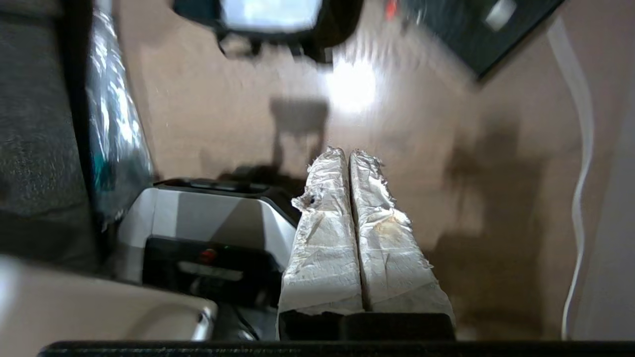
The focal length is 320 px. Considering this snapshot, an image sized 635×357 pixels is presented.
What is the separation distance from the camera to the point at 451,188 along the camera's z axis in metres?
0.69

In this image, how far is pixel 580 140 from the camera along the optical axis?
605mm

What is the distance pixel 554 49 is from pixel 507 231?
365mm

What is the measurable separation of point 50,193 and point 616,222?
1.23 meters

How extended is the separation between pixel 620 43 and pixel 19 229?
123.9 cm

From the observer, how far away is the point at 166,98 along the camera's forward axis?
829mm

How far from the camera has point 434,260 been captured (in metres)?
0.75

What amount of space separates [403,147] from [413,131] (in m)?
0.04

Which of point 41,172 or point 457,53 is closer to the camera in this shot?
point 457,53

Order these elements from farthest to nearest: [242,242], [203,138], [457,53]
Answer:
[203,138] → [242,242] → [457,53]

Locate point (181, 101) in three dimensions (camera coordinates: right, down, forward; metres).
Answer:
(-0.348, -0.204, 0.818)

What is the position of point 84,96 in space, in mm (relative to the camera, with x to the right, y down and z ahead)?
(-600, -217, 817)

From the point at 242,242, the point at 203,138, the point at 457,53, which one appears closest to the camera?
the point at 457,53

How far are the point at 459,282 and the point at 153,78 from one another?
35.90 inches

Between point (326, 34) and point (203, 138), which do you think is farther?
point (203, 138)

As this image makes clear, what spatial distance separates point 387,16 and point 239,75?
1.162 feet

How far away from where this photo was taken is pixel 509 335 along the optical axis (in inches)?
29.63

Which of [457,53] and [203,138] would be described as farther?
[203,138]

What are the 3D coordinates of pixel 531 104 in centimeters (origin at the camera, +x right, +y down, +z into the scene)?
(41.0, -14.8, 61.1)

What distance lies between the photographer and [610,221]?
62.7 centimetres

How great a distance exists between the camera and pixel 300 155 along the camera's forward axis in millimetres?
767

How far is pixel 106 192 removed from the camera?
2.870ft

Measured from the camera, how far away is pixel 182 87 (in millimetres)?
808
